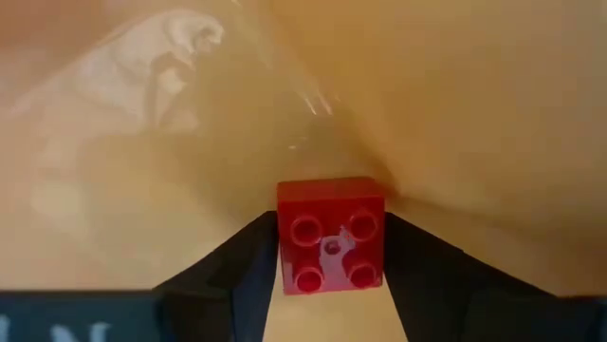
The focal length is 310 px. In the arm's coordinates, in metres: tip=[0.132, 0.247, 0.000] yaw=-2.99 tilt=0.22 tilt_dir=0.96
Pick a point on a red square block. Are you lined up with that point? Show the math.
Red square block: at (331, 236)
Where the gripper would land: (331, 223)
Error right in the picture ≈ 0.001 m
Error up in the picture ≈ 0.008 m, after correcting for the viewing angle (in raw pixels, the point is below the landing spot)
Picture right, in the arm's axes = (cos(yaw), sin(yaw)) = (cos(-2.99), sin(-2.99)) = (-0.989, -0.151)
Picture up, in the arm's axes = (-sin(yaw), cos(yaw)) = (0.151, -0.989)
Move = error right × picture right + error up × picture up = 0.001 × (-0.989, -0.151) + 0.008 × (0.151, -0.989) = (0.000, -0.008) m
Target = tip + move = (0.132, 0.247) + (0.000, -0.008) = (0.132, 0.239) m
Distance to move = √(0.000² + (-0.008)²) = 0.008 m
Lined up (within 0.02 m)? 0.008 < 0.02, so yes
